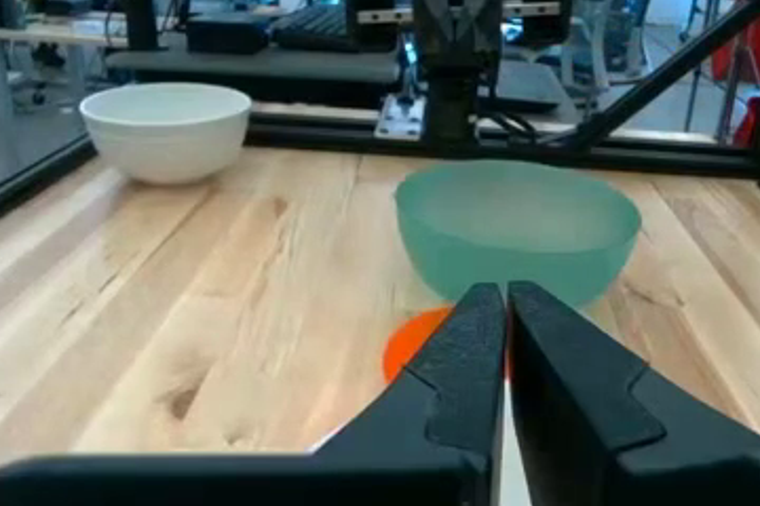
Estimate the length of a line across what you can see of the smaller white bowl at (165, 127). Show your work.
Actual size: about 13.2 cm
Edges: (89, 132), (245, 132)
Size in the image = 245 - 89 = 156 px
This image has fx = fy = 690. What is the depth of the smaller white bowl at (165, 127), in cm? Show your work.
Depth = focal length * actual size / size in the image = 690 * 13.2 / 156 = 58.4 cm
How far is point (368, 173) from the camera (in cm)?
70.6
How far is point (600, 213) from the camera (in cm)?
52.2
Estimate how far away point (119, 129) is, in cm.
57.9
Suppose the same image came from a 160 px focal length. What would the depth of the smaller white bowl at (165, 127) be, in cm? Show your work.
Depth = focal length * actual size / size in the image = 160 * 13.2 / 156 = 13.5 cm
